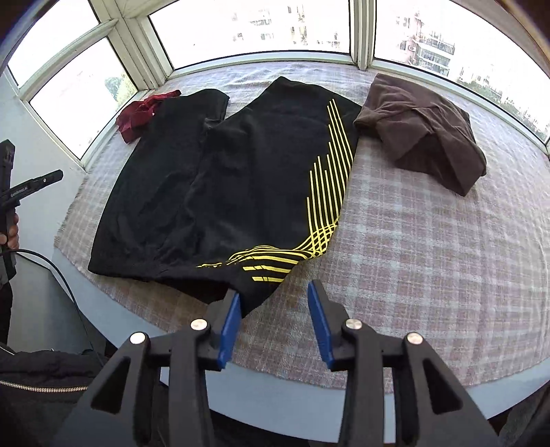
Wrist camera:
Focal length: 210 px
> What depth does the camera see the blanket seen at [430, 258] at? Measure in millimeters. Return JSON.
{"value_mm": 210}
> Find the distance between the folded brown garment seen at [419, 131] and the camera. Measure in millimeters. Return JSON.
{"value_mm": 235}
> Along the viewing direction, how far away is the shorts seen at [241, 189]? Measure in millimeters. Return JSON.
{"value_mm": 287}
> Estimate the real-world distance between the folded brown garment seen at [419, 131] and the blanket seen at [430, 258]. Measure in millimeters. Return JSON.
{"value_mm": 183}
> Assess if the spot at [255, 344] is at a larger distance from the camera than the spot at [262, 128]. Return JSON.
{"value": false}
